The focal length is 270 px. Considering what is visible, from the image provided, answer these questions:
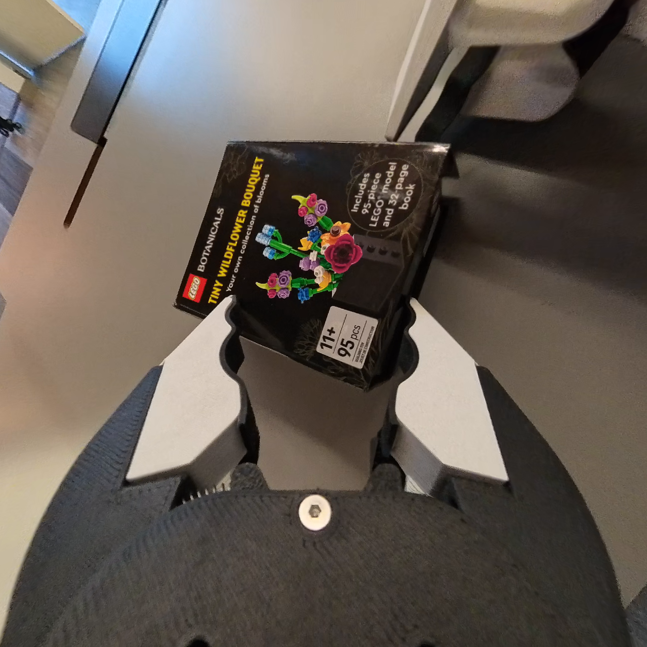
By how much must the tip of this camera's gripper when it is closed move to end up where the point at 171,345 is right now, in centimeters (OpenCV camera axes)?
(-14.1, 3.5, 10.1)

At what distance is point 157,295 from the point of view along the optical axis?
27.1 cm

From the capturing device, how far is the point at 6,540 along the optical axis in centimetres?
40.9

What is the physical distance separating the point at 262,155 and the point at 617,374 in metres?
0.209

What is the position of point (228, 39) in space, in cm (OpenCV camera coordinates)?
(-9.5, -28.4, 27.1)

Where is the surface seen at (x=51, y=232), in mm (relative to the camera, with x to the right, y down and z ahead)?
(-380, -128, 379)

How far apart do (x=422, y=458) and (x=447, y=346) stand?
4.5cm

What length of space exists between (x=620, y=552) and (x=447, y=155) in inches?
7.41

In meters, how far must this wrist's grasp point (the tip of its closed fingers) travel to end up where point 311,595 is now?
0.125

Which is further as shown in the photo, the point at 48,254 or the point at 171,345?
the point at 48,254

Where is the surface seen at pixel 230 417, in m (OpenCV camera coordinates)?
(-0.025, 0.025, 0.072)

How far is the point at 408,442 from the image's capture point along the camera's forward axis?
6.8cm

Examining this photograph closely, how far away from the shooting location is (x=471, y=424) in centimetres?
7.0

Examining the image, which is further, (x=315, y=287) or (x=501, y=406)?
(x=315, y=287)

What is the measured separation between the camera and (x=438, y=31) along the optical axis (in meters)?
0.106

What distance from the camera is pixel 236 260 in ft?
0.497

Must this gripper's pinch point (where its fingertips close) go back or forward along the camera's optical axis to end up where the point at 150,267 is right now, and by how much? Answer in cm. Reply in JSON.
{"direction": "forward", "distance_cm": 12.8}

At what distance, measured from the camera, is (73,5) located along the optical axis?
2.321 m

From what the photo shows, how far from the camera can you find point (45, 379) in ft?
1.340

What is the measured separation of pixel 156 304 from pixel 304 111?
8.69 inches

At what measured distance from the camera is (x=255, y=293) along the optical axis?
0.478ft

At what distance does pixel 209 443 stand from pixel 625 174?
0.218 meters

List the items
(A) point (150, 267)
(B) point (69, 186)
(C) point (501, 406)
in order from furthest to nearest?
(B) point (69, 186) → (A) point (150, 267) → (C) point (501, 406)

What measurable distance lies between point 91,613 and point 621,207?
228 mm

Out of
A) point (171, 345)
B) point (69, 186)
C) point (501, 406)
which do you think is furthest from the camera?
point (69, 186)

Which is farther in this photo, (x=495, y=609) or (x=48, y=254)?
(x=48, y=254)

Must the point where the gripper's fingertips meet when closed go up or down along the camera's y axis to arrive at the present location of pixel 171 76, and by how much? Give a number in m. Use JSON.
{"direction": "up", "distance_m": 0.262}
